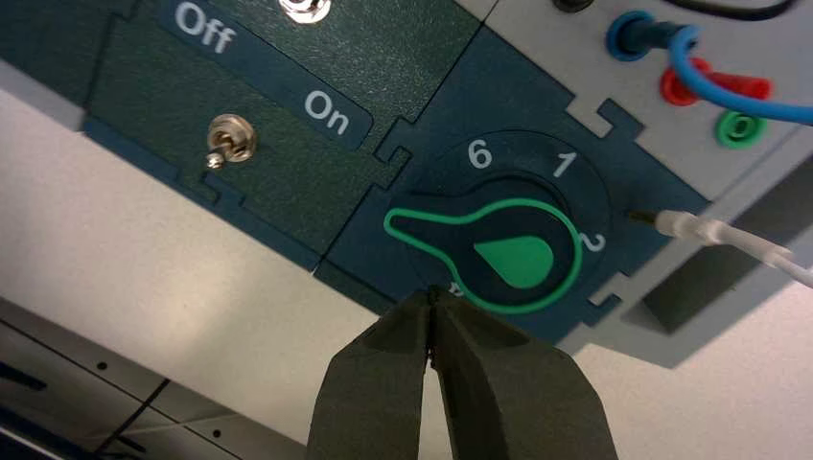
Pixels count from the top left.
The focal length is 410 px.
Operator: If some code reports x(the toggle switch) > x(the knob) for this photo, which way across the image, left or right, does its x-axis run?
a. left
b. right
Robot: a
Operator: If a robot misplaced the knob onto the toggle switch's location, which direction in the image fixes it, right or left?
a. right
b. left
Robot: a
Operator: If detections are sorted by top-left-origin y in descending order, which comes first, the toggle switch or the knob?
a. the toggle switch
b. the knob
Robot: b
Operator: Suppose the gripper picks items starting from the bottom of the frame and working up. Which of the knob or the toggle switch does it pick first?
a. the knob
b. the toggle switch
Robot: a
